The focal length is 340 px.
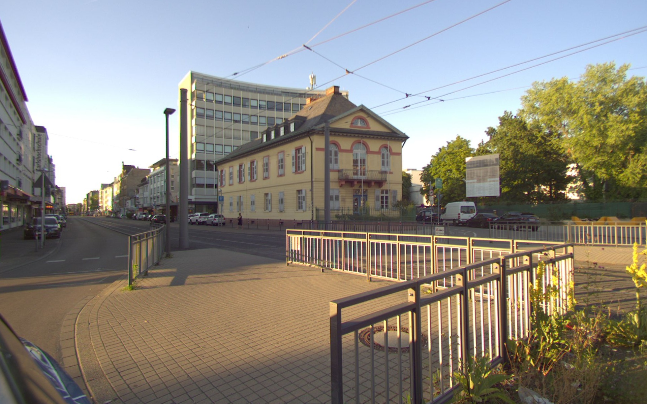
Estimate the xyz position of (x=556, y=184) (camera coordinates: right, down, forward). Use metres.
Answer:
(36.53, -2.39, 51.70)

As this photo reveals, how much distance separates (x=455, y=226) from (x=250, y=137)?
4515cm

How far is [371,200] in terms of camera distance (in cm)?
3296

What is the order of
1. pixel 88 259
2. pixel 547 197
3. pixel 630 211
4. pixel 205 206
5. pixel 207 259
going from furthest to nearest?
pixel 205 206 → pixel 547 197 → pixel 630 211 → pixel 88 259 → pixel 207 259

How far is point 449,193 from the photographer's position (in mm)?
71377

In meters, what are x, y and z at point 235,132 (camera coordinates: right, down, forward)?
(-16.40, -13.23, 66.65)

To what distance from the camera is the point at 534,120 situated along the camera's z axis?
5618 centimetres

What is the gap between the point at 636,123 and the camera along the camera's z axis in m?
42.9

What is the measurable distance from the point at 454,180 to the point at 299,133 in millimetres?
49461

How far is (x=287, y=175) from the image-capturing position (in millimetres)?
34918

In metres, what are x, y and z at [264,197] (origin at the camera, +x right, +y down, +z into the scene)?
(-6.36, -0.34, 39.18)

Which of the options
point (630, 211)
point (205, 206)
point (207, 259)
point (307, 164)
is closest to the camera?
point (207, 259)

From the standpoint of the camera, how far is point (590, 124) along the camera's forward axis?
44.3 metres

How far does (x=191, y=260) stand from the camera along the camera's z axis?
10.1 m

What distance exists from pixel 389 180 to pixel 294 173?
9.58 meters

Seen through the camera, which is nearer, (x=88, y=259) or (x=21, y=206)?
(x=88, y=259)

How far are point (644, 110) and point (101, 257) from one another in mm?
64453

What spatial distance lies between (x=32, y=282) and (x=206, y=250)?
566 centimetres

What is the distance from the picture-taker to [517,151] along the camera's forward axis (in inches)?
2040

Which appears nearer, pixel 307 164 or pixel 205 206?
pixel 307 164

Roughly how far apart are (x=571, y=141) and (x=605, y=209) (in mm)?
11750

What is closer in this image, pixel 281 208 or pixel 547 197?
pixel 281 208

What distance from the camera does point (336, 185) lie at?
3176 cm
